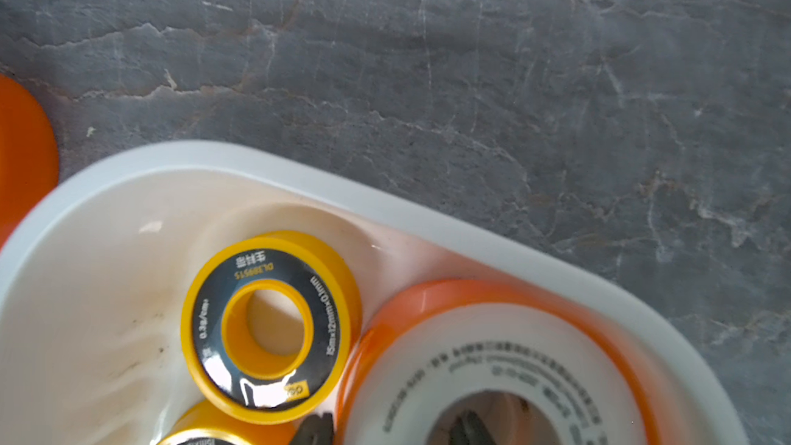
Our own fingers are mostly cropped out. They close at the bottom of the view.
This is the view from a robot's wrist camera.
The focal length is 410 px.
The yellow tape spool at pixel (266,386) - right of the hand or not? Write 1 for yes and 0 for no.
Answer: 0
